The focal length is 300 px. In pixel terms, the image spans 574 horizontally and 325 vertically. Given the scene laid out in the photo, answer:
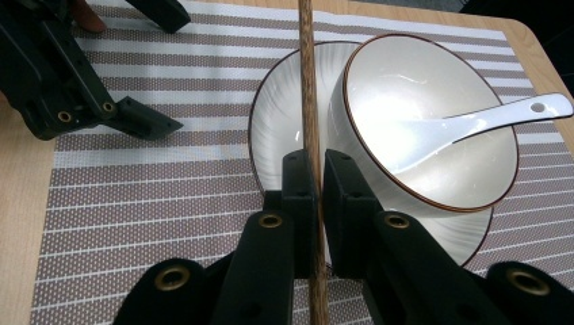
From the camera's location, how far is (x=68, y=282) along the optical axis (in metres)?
0.155

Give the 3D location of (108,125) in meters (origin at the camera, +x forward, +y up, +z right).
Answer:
(0.157, 0.020, -0.095)

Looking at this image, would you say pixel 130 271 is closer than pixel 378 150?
Yes

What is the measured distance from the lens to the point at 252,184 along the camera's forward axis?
7.92 inches

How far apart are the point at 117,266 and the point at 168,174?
0.060 meters

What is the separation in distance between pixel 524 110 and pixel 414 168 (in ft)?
0.233

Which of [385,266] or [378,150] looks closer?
[385,266]

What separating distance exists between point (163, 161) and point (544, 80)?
0.418 m

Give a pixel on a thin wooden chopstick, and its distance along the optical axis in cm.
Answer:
[310, 102], 11.9 cm

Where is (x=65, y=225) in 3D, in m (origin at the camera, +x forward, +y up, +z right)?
(0.165, -0.036, -0.125)

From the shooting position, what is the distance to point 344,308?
0.603 feet

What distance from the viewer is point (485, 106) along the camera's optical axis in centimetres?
18.9

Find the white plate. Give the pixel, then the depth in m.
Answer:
(274, 136), 0.205 m

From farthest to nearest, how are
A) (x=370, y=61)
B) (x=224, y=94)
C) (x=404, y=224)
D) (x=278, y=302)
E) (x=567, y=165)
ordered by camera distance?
(x=567, y=165) → (x=224, y=94) → (x=370, y=61) → (x=404, y=224) → (x=278, y=302)

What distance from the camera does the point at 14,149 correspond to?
0.174 metres

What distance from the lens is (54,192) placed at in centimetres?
17.0

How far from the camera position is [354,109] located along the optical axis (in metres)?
0.198

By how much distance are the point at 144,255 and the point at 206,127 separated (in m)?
0.091

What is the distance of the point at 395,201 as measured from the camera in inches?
5.93

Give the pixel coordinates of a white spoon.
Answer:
[501, 115]

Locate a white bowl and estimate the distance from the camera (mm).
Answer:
(420, 85), 203 mm
